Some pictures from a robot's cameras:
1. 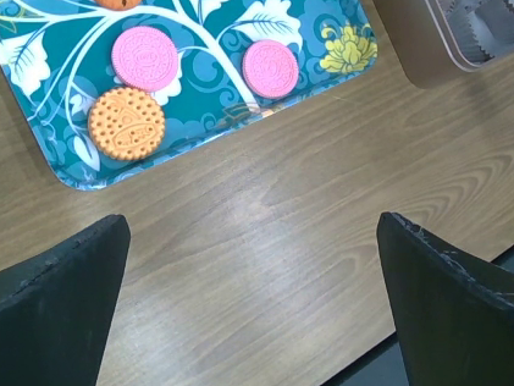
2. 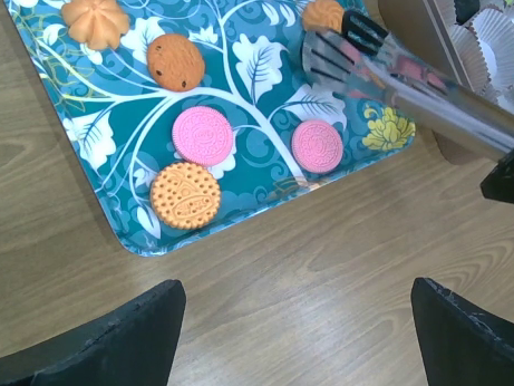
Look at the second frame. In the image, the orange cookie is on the left.
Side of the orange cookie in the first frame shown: left.
